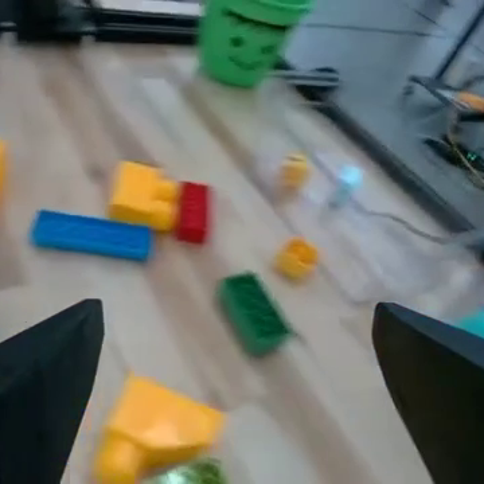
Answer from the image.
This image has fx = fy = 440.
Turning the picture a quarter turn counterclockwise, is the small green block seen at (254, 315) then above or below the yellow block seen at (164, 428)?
Above.
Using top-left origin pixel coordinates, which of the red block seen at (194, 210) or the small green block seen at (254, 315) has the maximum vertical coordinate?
The small green block.
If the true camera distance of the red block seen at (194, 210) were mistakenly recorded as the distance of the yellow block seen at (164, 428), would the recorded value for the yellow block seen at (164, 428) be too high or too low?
Too high.
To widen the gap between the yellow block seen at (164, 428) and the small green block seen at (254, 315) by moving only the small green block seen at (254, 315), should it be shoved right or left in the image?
Right.
